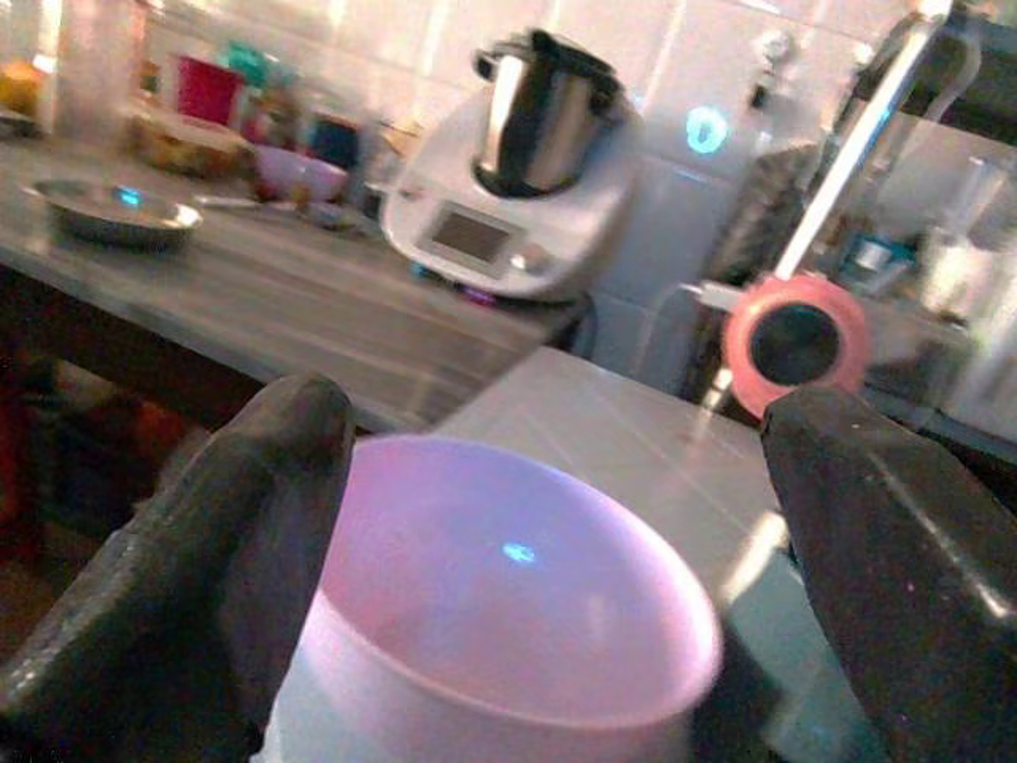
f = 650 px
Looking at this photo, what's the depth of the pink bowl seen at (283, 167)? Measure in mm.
~1013 mm

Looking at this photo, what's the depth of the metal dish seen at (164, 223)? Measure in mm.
~639 mm

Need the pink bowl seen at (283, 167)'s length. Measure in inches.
~5.1 in

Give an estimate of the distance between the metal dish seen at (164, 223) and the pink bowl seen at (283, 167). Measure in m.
~0.412 m

